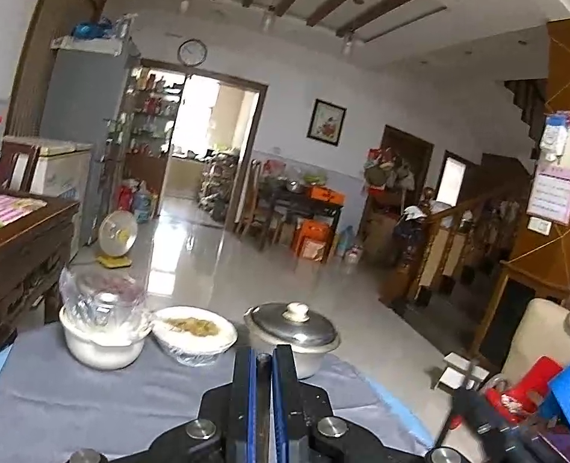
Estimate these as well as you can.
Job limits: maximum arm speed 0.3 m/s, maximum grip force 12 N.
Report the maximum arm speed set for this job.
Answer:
The maximum arm speed is 0.3 m/s.
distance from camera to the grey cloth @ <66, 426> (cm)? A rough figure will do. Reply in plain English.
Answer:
The distance from the camera to the grey cloth @ <66, 426> is 42 cm.
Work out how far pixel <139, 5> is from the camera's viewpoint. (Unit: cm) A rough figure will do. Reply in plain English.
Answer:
The estimated depth of pixel <139, 5> from the camera is 378 cm.
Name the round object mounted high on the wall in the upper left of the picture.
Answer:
It is a wall clock.
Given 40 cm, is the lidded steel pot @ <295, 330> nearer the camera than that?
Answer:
no
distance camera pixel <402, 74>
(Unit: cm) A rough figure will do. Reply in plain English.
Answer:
Pixel <402, 74> is at a depth of 514 cm.
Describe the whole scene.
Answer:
The photo shows a home interior with a shiny tiled floor, pale walls and a wooden staircase on the right. In the foreground, a table with a grey covering holds several containers, and part of the gripper is visible at the bottom. An open doorway at the back leads to a brighter room.
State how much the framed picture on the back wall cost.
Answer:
Can't tell from the photo.
